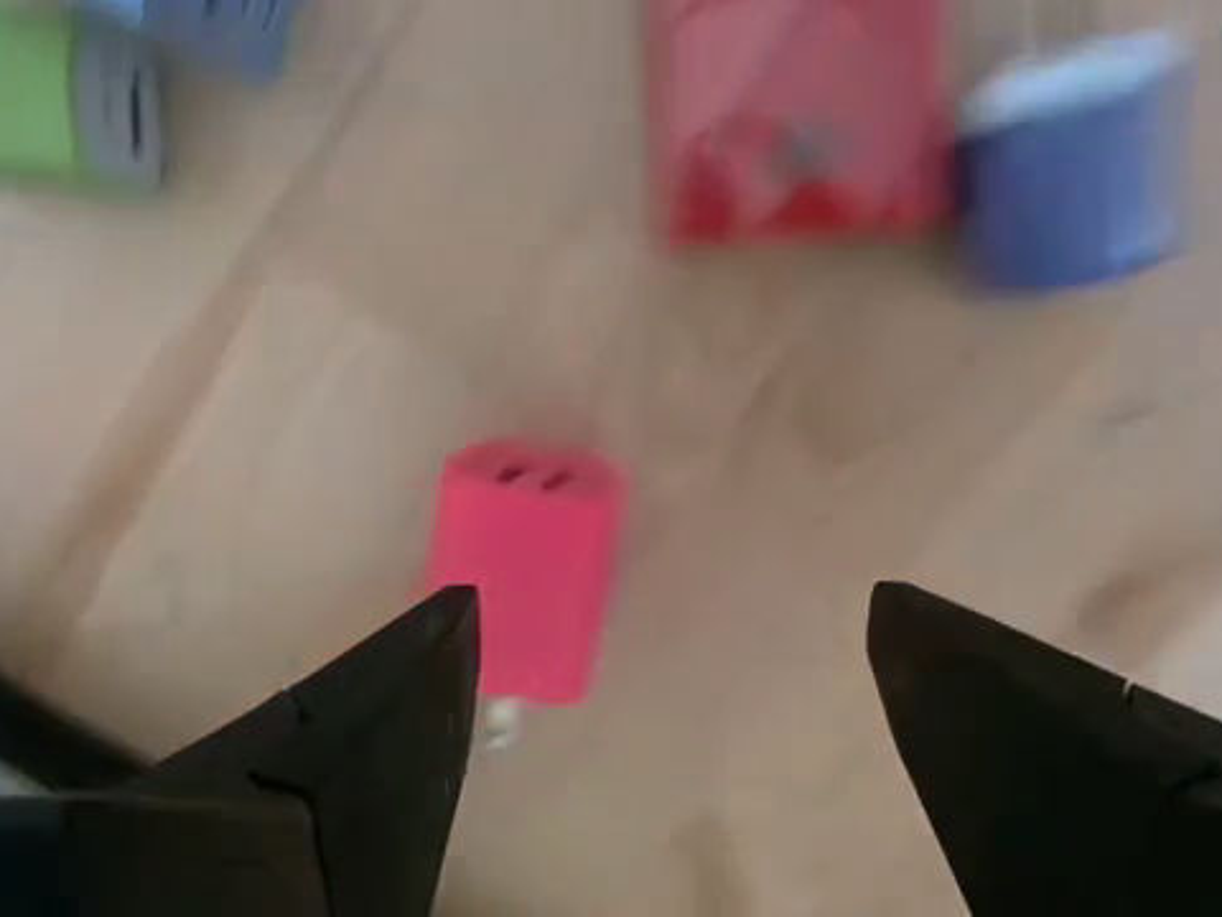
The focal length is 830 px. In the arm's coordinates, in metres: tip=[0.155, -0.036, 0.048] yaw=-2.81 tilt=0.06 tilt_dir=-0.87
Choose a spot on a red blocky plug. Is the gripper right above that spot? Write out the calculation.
Red blocky plug: pixel (528, 518)
Going straight down, the gripper lands at: (651, 467)
Gap right in the image ≈ -0.024 m
Gap up in the image ≈ -0.001 m
Image right, in the arm's axes = (cos(yaw), sin(yaw)) = (cos(-2.81), sin(-2.81)) = (-0.946, -0.326)
Image up, in the arm's axes = (-sin(yaw), cos(yaw)) = (0.326, -0.946)
Move = gap right × image right + gap up × image up = -0.024 × (-0.946, -0.326) + (-0.001) × (0.326, -0.946) = (0.022, 0.009) m
Target = tip + move = (0.155, -0.036) + (0.022, 0.009) = (0.177, -0.027) m
Length of the move = √(0.022² + 0.009²) = 0.024 m
Lined up (within 0.02 m)? 0.024 ≥ 0.02, so no
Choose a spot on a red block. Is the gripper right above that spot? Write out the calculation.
Red block: pixel (800, 100)
Going straight down, the gripper lands at: (651, 467)
Gap right in the image ≈ 0.022 m
Gap up in the image ≈ 0.067 m
Image right, in the arm's axes = (cos(yaw), sin(yaw)) = (cos(-2.81), sin(-2.81)) = (-0.946, -0.326)
Image up, in the arm's axes = (-sin(yaw), cos(yaw)) = (0.326, -0.946)
Move = gap right × image right + gap up × image up = 0.022 × (-0.946, -0.326) + 0.067 × (0.326, -0.946) = (0.001, -0.071) m
Target = tip + move = (0.155, -0.036) + (0.001, -0.071) = (0.156, -0.107) m
Length of the move = √(0.001² + (-0.071)²) = 0.071 m
Lined up (within 0.02 m)? 0.071 ≥ 0.02, so no
